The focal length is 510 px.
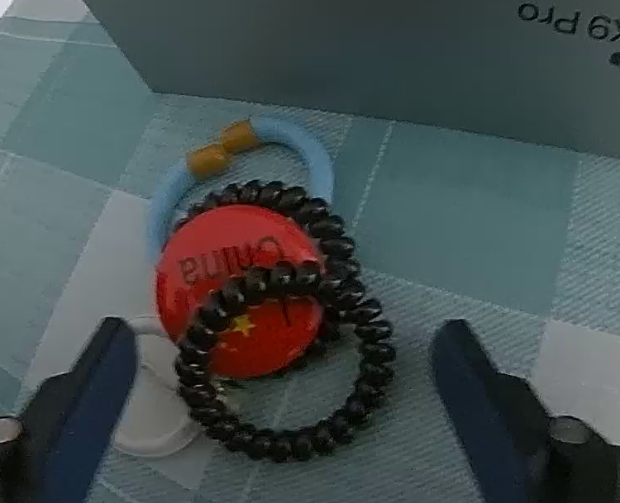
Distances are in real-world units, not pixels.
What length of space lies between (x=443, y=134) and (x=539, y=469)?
104 mm

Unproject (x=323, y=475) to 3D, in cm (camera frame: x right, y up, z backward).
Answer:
(0.4, -5.7, -12.1)

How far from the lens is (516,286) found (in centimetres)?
12.7

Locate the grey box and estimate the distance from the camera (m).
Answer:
[407,48], 0.117 m

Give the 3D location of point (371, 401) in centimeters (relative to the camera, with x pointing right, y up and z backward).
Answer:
(1.5, -3.6, -11.9)

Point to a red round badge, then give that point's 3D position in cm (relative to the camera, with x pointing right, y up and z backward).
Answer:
[219,258], at (-2.2, -0.2, -12.3)

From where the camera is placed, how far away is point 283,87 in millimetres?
151

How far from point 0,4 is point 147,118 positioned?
90.4 cm

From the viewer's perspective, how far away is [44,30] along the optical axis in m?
0.211

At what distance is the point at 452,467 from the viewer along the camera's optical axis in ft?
0.377

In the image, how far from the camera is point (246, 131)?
0.153m

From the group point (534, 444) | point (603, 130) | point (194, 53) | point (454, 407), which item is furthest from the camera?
point (194, 53)

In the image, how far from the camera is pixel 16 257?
0.165 m

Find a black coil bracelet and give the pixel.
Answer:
(357, 411)

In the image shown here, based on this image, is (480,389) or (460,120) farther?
(460,120)

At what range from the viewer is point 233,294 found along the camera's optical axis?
11.4cm

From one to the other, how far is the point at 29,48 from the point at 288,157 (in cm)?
15.8

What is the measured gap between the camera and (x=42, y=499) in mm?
64

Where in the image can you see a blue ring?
(316, 147)

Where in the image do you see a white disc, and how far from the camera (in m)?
[150, 419], 0.134 m

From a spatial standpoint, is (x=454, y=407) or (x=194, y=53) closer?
(x=454, y=407)

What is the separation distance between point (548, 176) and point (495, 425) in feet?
0.270
